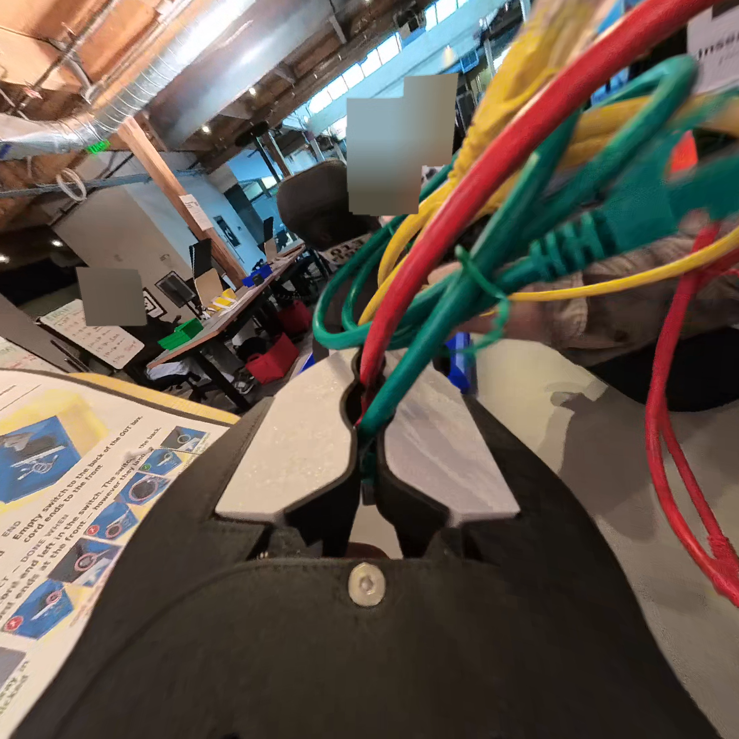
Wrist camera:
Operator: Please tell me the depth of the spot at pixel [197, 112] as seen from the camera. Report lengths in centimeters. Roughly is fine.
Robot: The camera is separated from the spot at pixel [197, 112] by 364 centimeters.
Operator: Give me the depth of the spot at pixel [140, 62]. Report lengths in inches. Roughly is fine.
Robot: Along the camera's viewing axis, the spot at pixel [140, 62] is 114 inches out.
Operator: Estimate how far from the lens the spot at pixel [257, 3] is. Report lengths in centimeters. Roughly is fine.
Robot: The estimated depth of the spot at pixel [257, 3] from the camera is 307 centimeters.
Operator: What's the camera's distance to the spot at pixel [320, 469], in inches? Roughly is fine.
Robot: Looking through the camera, the spot at pixel [320, 469] is about 3 inches away.
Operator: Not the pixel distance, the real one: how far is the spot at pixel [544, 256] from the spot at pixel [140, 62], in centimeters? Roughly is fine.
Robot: Measured point to point, the spot at pixel [544, 256] and the spot at pixel [140, 62] are 458 centimeters apart.
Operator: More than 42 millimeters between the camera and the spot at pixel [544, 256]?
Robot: Yes
